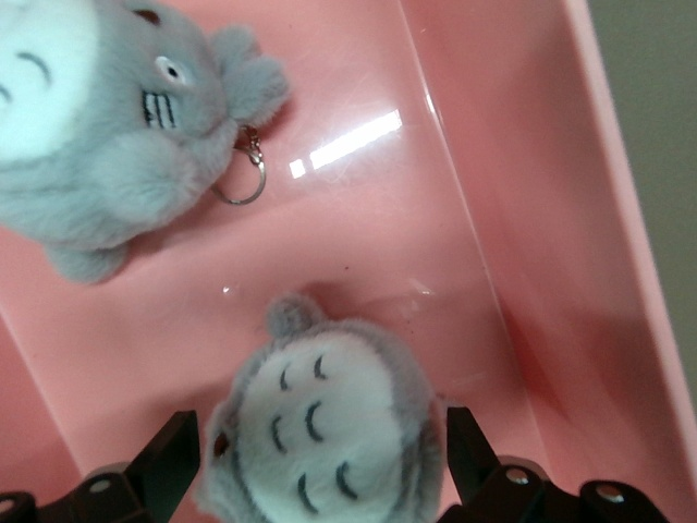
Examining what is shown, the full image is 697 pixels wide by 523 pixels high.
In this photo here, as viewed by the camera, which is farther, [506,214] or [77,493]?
[506,214]

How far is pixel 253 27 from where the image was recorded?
6.85 inches

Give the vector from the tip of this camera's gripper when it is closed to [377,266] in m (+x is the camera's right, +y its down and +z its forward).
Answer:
(0.022, -0.058, 0.023)

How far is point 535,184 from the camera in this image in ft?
0.389

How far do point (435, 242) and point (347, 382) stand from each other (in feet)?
0.249

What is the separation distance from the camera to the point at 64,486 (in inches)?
7.89

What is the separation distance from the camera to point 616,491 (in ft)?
0.310

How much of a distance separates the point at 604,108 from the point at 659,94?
0.411ft

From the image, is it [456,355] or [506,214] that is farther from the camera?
[456,355]

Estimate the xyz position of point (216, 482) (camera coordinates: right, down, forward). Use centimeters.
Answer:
(-4.7, 7.7, 14.6)

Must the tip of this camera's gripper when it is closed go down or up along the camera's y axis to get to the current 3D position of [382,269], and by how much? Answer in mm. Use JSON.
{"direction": "up", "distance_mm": 57}

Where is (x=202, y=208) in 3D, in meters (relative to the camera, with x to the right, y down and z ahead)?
(-0.066, -0.024, 0.185)

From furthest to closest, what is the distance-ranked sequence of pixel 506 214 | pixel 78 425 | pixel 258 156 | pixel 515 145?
pixel 78 425
pixel 258 156
pixel 506 214
pixel 515 145

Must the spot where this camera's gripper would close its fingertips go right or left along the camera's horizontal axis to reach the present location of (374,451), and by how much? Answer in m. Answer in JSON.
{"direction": "right", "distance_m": 0.018}

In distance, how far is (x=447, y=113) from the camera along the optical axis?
166 millimetres

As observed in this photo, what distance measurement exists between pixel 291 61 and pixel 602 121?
0.430 feet

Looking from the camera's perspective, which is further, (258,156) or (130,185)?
(258,156)

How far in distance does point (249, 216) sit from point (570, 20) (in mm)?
138

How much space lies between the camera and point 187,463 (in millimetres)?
140

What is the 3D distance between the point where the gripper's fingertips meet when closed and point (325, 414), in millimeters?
29

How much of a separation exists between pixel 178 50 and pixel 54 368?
16.0cm

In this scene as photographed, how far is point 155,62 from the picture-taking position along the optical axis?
125 mm

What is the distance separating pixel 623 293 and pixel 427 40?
11.6 centimetres

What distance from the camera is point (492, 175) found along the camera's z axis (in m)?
0.145

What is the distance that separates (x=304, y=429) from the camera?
5.37 inches

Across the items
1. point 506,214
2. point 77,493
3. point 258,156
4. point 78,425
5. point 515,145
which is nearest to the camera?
point 77,493

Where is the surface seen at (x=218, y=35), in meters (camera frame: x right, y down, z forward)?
(-0.052, -0.089, 0.164)
